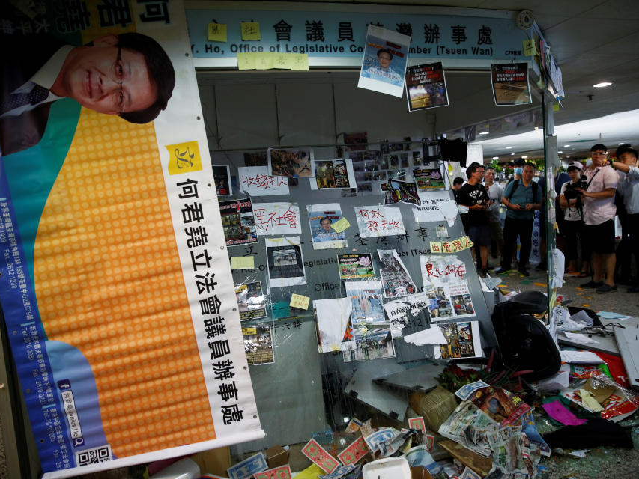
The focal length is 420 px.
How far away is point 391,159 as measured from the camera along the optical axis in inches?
130

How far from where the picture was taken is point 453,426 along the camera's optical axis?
94.6 inches

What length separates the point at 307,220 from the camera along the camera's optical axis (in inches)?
116

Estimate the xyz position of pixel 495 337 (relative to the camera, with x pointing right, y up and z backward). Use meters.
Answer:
(1.29, -0.71, -3.02)

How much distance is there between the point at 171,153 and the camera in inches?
70.3

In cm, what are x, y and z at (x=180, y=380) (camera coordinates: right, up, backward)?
(-60, -61, -182)

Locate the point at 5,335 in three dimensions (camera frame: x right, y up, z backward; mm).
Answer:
(-1403, -431, -1902)

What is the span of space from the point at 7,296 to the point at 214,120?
7.33 ft

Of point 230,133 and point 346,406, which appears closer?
point 346,406

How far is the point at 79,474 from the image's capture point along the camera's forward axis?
1878 millimetres

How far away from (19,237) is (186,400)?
0.97 metres

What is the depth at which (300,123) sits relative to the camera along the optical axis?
378cm

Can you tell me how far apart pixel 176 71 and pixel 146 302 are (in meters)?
0.99

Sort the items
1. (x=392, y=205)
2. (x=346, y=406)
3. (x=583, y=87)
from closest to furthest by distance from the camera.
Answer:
(x=346, y=406), (x=392, y=205), (x=583, y=87)

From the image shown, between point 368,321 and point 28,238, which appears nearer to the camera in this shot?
point 28,238

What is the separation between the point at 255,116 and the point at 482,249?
472 cm

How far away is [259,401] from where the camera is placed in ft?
8.35

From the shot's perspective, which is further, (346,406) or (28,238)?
(346,406)

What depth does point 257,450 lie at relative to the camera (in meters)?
2.45

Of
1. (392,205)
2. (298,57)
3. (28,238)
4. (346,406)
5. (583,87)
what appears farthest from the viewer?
(583,87)

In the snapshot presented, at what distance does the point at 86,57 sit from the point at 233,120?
191cm

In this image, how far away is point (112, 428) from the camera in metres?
1.80

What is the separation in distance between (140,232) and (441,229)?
2171 mm
